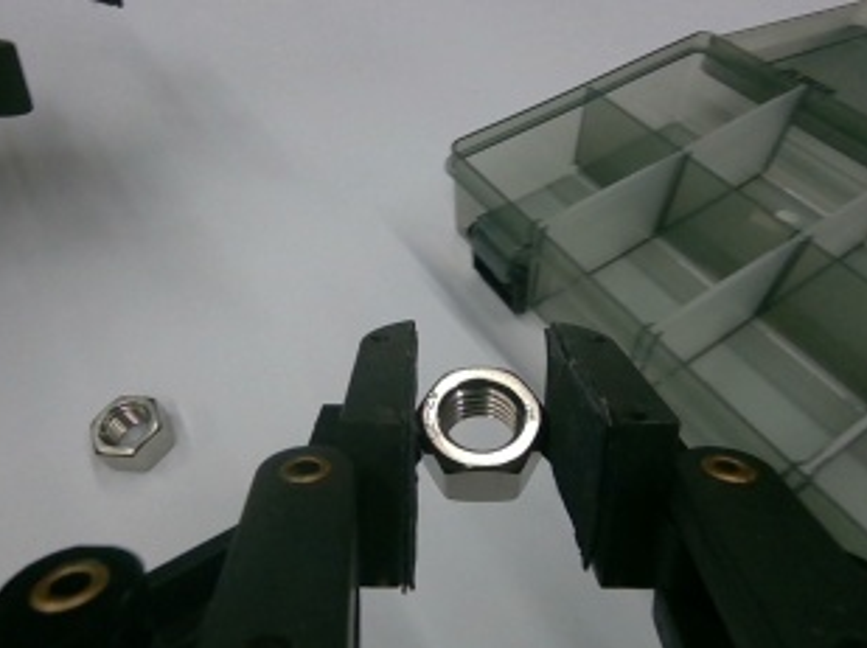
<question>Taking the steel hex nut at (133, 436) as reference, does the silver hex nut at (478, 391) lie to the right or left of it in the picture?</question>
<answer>Right.</answer>
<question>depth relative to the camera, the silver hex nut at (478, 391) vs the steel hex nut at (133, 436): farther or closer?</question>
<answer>Closer.</answer>
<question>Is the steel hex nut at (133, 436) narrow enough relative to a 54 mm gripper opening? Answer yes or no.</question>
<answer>Yes.</answer>
